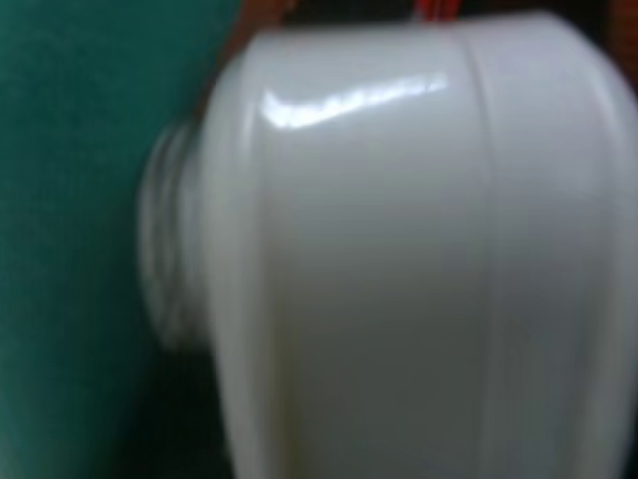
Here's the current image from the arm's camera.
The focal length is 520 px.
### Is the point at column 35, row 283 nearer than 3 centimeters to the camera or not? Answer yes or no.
No.

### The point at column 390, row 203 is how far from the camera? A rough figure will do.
Around 5 centimeters.

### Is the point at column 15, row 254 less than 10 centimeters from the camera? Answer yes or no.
Yes.

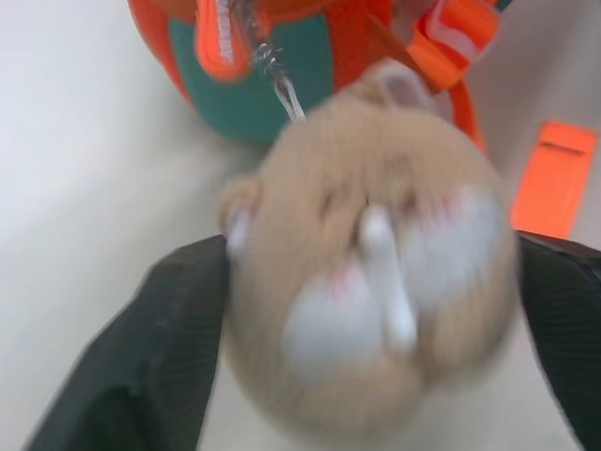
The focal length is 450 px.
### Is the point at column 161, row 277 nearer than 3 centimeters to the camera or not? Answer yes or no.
No.

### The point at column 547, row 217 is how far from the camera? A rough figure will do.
Around 21 centimeters.

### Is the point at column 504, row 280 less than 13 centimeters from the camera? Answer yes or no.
Yes.

